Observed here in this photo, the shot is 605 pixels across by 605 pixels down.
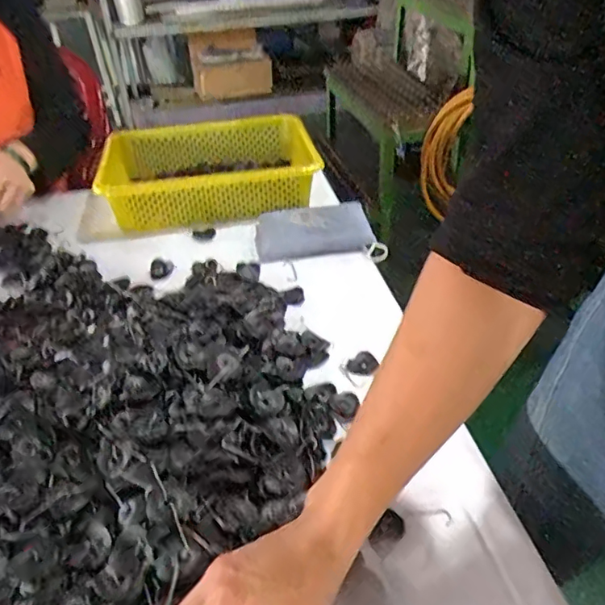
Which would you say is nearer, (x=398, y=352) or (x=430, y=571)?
(x=398, y=352)

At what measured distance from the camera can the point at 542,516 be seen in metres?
0.570

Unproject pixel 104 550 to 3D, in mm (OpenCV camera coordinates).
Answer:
(-157, 196, 434)

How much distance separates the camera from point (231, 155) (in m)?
1.058

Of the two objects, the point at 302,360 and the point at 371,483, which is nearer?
the point at 371,483

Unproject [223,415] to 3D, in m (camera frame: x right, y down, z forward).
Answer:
(-0.077, 0.110, 0.530)

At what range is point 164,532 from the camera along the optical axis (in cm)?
44.3

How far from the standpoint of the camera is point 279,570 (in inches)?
12.73

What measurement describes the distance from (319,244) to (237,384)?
33.0 cm

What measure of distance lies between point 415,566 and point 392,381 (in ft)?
0.613

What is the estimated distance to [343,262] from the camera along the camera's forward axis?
2.643ft

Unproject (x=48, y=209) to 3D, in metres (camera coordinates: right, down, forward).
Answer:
(-0.441, -0.162, 0.954)

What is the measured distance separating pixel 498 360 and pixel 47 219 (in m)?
0.825

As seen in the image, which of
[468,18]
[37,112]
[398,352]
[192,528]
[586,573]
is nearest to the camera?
[398,352]

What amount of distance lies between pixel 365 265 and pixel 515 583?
18.73 inches

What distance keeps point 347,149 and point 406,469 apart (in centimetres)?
185.2

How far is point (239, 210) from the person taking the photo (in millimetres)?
899

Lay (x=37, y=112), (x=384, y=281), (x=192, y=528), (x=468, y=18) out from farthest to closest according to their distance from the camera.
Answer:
1. (x=468, y=18)
2. (x=37, y=112)
3. (x=384, y=281)
4. (x=192, y=528)

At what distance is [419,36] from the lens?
93.48 inches

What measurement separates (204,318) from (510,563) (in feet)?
1.364

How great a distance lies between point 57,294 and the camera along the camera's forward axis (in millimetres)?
738

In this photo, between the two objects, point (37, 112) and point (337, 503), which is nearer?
point (337, 503)

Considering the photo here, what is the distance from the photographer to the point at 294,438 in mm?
522
